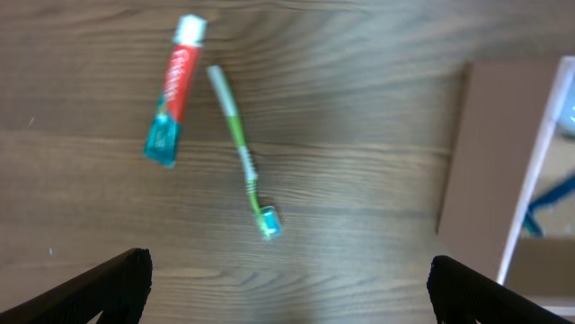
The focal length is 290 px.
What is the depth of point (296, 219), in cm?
32.8
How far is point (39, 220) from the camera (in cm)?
34.6
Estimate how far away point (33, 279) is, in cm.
37.6
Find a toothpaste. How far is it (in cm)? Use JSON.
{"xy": [160, 148], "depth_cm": 29.8}
